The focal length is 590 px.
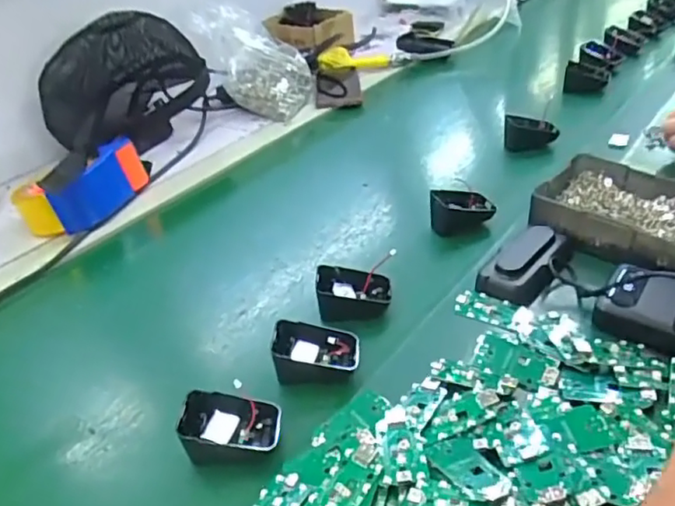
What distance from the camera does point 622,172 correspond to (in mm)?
624

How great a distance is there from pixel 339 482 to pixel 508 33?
108.8 cm

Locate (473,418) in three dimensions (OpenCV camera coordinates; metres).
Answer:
(0.095, 0.116, 0.409)

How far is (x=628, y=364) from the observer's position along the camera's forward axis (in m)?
0.444

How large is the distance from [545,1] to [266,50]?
34.51 inches

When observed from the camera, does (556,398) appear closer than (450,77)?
Yes

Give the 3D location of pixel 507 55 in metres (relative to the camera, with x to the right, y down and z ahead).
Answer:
(0.349, -0.405, 1.212)

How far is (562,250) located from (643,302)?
0.103 metres

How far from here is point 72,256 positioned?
2.281ft

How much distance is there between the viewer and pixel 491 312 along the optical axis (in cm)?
51.1

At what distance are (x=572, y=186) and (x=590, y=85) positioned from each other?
0.377m

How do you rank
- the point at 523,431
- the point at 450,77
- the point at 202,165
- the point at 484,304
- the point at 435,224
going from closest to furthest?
the point at 523,431
the point at 484,304
the point at 435,224
the point at 202,165
the point at 450,77

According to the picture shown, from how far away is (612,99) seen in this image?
3.028 ft

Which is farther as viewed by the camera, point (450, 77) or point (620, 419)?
point (450, 77)

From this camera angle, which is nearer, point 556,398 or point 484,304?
point 556,398

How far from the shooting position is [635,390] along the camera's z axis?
0.425m

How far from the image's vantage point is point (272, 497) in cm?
37.9

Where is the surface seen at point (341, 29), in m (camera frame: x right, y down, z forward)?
(0.009, -0.450, 1.198)

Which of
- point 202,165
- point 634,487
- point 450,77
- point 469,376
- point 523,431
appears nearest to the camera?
point 634,487

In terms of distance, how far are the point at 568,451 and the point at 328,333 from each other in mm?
202

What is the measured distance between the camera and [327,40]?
1.140 m

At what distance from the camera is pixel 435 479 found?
14.32 inches

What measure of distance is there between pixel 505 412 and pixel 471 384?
1.39 inches
